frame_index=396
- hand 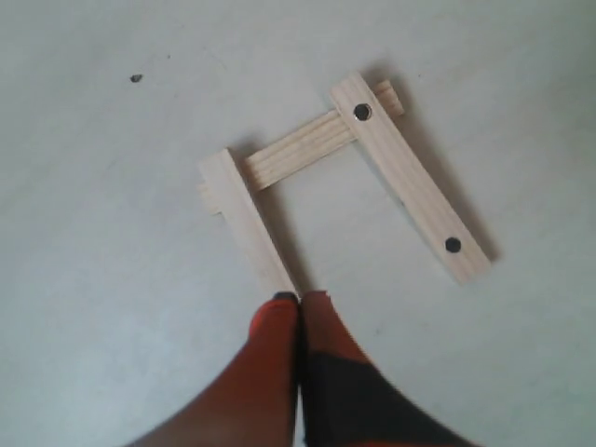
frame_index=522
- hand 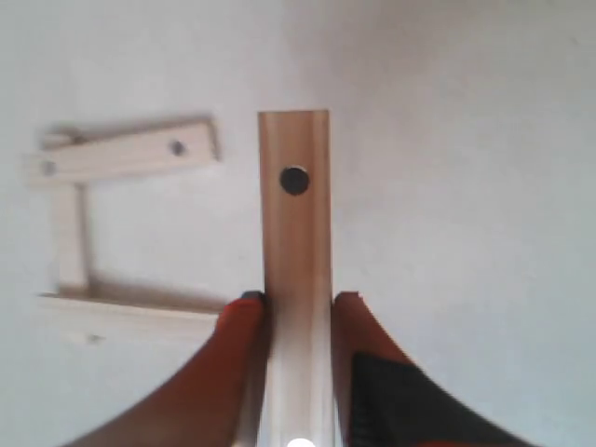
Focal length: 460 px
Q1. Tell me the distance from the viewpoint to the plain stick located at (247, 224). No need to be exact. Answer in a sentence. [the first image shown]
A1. Its depth is about 228 millimeters.

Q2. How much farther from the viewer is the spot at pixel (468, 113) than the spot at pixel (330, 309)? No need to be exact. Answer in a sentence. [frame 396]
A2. I'd say 108 millimeters.

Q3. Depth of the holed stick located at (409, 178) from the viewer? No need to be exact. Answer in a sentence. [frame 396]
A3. It's about 208 millimeters away.

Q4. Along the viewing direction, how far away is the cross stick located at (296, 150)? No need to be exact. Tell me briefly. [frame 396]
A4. 222 millimeters, roughly.

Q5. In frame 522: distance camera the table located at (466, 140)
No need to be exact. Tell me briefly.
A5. Roughly 183 millimeters.

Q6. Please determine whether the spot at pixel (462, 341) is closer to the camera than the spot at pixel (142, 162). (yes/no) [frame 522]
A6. Yes

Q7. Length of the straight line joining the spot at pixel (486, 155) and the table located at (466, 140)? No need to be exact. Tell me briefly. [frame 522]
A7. About 10 millimeters, straight-line.

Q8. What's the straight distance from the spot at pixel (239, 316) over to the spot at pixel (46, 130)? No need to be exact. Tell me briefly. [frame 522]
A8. Somewhere around 208 millimeters.

